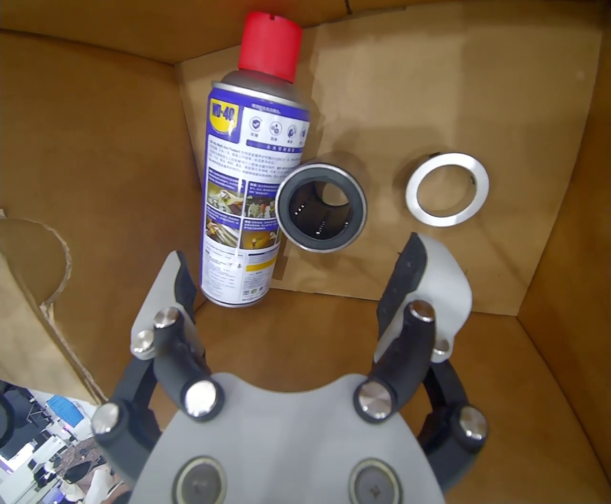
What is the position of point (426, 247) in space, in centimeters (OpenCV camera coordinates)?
(5.2, 0.3, 8.9)

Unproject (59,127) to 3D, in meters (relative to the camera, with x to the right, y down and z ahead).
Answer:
(-0.130, -0.063, 0.116)

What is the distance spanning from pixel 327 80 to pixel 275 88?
5.6 cm

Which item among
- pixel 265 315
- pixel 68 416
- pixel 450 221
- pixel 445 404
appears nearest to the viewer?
pixel 445 404

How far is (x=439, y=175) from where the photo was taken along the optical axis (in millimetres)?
157

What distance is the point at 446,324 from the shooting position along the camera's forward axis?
7.1 cm

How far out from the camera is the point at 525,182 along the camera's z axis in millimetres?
142

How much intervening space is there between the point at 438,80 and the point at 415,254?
4.86 inches

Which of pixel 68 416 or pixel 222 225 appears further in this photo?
pixel 68 416

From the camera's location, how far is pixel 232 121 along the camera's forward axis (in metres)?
0.123

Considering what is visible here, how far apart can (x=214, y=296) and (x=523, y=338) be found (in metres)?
0.252

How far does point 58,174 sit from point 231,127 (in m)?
0.099

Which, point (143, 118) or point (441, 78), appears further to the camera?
point (143, 118)

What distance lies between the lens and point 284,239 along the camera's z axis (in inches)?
8.69

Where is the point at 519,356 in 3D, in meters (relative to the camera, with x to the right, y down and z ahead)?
(0.165, 0.084, 0.150)

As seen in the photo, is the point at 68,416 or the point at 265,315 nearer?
the point at 265,315

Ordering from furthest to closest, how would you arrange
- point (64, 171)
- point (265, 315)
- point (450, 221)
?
1. point (265, 315)
2. point (450, 221)
3. point (64, 171)

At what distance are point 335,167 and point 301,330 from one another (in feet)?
0.460

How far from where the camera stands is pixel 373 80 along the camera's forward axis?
0.484 feet

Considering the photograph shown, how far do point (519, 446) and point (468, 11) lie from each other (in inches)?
9.76

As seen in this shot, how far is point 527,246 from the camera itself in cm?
15.9

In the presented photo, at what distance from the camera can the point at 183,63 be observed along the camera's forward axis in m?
0.181

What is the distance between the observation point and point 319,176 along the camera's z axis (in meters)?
0.119
